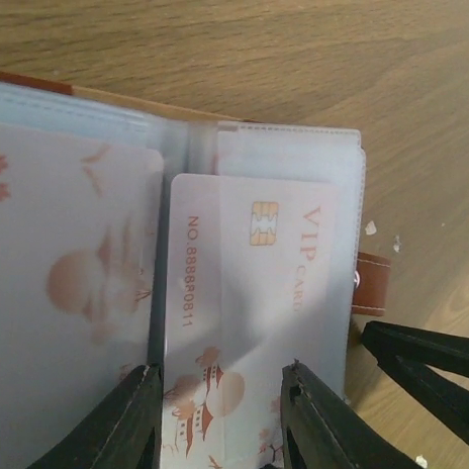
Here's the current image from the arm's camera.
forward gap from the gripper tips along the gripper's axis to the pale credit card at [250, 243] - 2.1 centimetres
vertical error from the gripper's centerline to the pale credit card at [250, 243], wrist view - up: 2.9 centimetres
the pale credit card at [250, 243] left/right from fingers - right: 0.7 centimetres
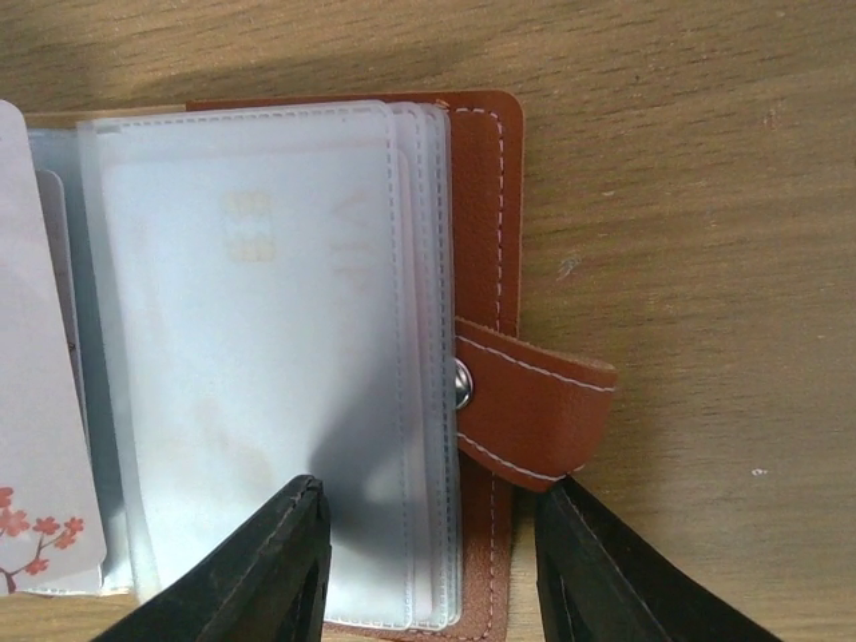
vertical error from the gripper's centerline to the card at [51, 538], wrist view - down: 0.6 centimetres
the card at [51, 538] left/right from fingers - left: 7.0 centimetres
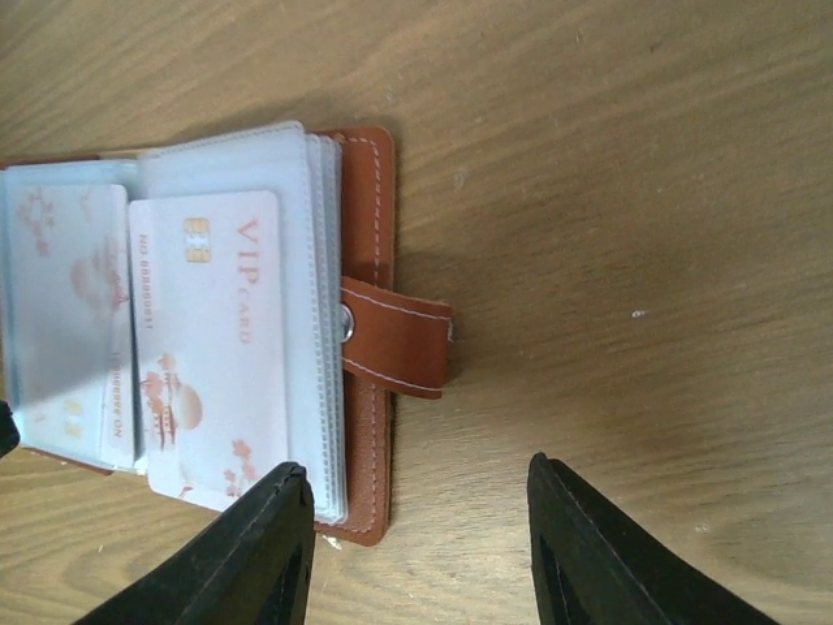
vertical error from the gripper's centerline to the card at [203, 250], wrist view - up: 2.9 centimetres
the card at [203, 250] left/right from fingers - left: 5.6 centimetres
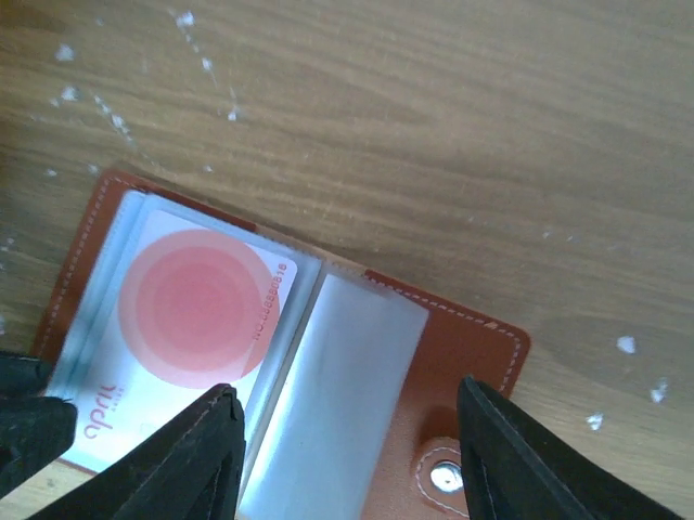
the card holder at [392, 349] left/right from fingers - right: 1.4 centimetres
